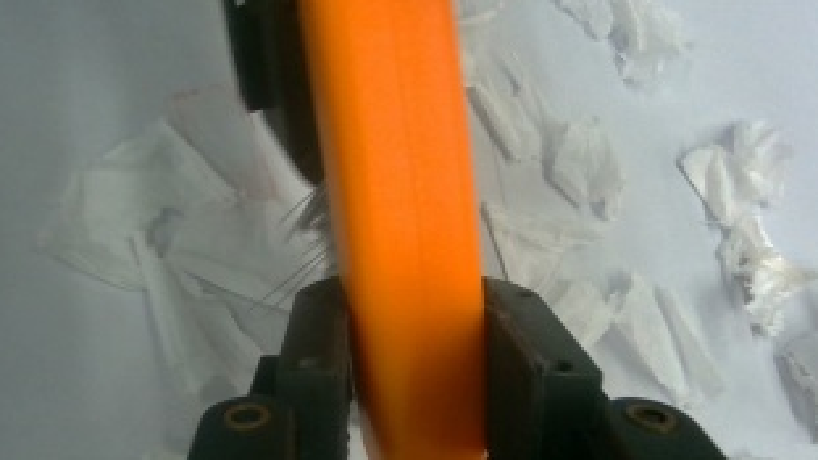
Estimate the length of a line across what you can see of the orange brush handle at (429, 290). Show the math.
Actual size: about 2.1 cm
Edge pixels: (347, 302), (480, 283)
Size in the image = sqrt((480 - 347)^2 + (302 - 283)^2) = 134 px
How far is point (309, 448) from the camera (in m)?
0.076
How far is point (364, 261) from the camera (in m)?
0.088
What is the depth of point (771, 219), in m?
0.248
